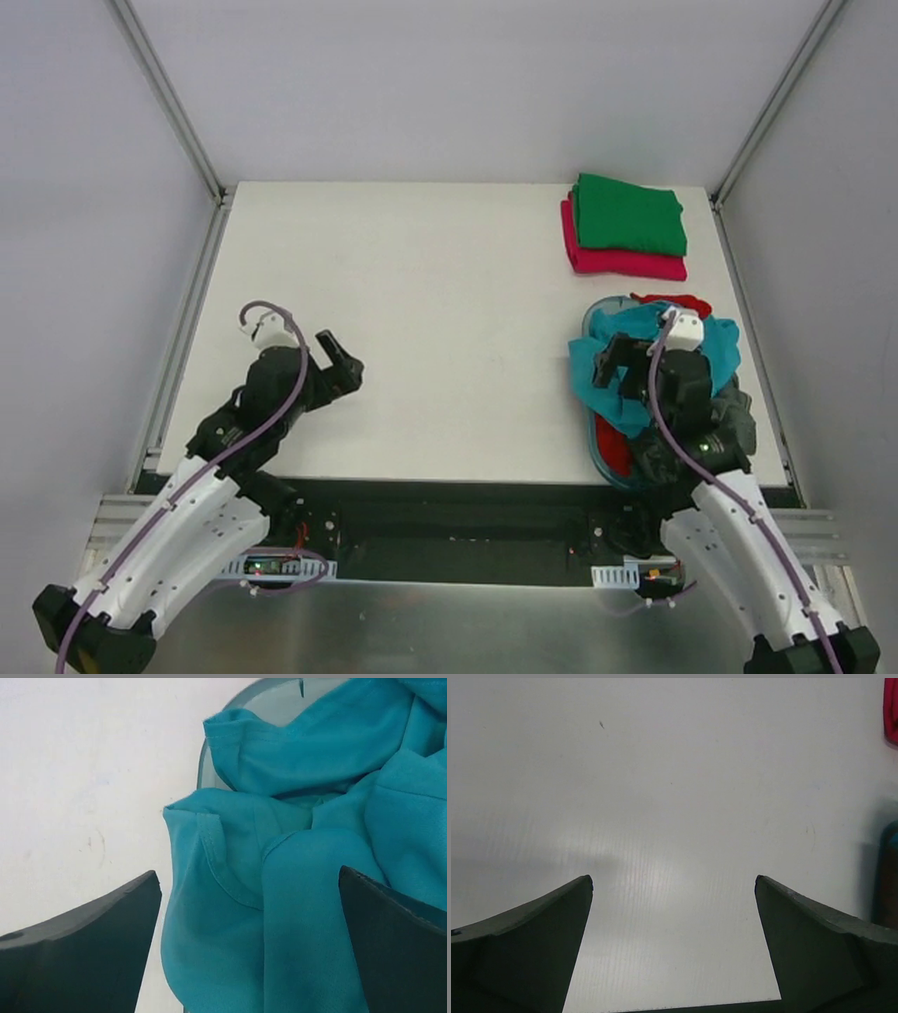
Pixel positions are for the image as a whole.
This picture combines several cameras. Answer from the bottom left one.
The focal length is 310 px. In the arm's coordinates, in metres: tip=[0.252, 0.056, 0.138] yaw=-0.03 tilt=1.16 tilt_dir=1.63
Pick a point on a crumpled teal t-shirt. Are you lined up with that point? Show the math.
Crumpled teal t-shirt: at (330, 851)
Going straight down, the gripper lands at: (260, 882)
Gap right in the image ≈ 0.042 m
Gap up in the image ≈ 0.017 m
Image right, in the arm's axes = (cos(yaw), sin(yaw)) = (cos(-0.03), sin(-0.03)) = (1.000, -0.030)
Image up, in the arm's axes = (-sin(yaw), cos(yaw)) = (0.030, 1.000)
Move = gap right * image right + gap up * image up = 0.042 * (1.000, -0.030) + 0.017 * (0.030, 1.000) = (0.043, 0.016) m
New position = tip + move = (0.252, 0.056) + (0.043, 0.016) = (0.295, 0.072) m
Distance to move = sqrt(0.043^2 + 0.016^2) = 0.046 m
Lined up (within 0.02 m)? 0.046 >= 0.02, so no
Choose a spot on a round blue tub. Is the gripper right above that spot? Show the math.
Round blue tub: at (260, 686)
Going straight down, the gripper lands at: (260, 882)
Gap right in the image ≈ 0.000 m
Gap up in the image ≈ 0.146 m
Image right, in the arm's axes = (cos(yaw), sin(yaw)) = (cos(-0.03), sin(-0.03)) = (1.000, -0.030)
Image up, in the arm's axes = (-sin(yaw), cos(yaw)) = (0.030, 1.000)
Move = gap right * image right + gap up * image up = 0.000 * (1.000, -0.030) + 0.146 * (0.030, 1.000) = (0.004, 0.146) m
New position = tip + move = (0.252, 0.056) + (0.004, 0.146) = (0.256, 0.202) m
Distance to move = sqrt(0.004^2 + 0.146^2) = 0.146 m
Lined up (within 0.02 m)? 0.146 >= 0.02, so no
